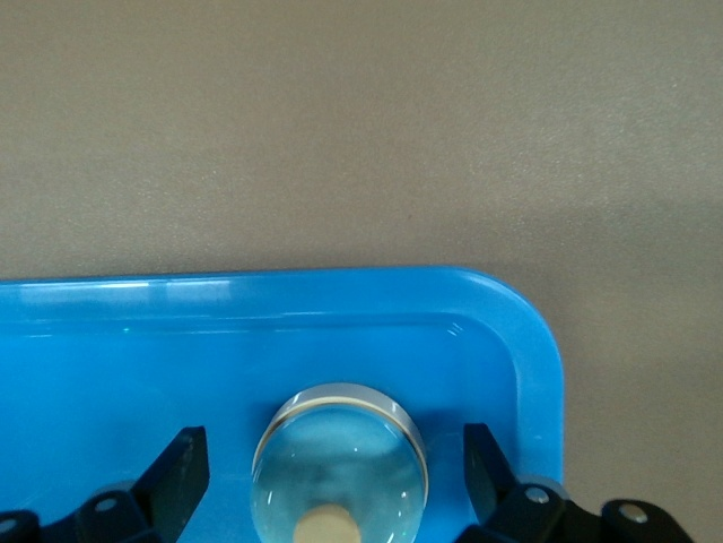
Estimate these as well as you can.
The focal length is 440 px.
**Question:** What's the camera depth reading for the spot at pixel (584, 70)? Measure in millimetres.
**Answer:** 148

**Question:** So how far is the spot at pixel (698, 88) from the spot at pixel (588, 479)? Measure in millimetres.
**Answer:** 143

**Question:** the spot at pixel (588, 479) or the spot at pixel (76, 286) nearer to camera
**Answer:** spot at pixel (76, 286)

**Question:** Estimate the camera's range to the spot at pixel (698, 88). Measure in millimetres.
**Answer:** 146

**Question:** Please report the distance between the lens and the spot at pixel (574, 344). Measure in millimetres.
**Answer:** 158

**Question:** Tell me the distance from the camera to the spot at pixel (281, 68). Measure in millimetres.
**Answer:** 157

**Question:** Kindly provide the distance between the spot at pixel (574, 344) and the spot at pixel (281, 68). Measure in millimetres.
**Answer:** 145

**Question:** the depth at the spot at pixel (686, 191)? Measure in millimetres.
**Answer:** 149

